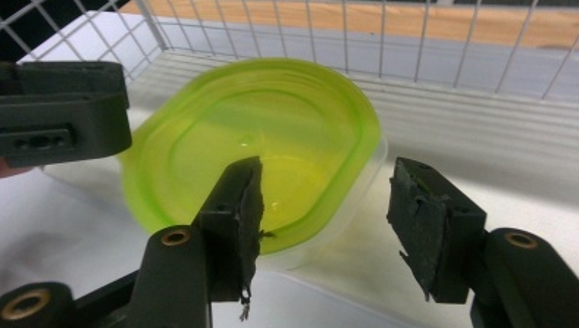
lens-to-lid at column 256, row 140 distance:
13 centimetres
depth of the spot at column 553, row 108:
19 centimetres
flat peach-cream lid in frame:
False
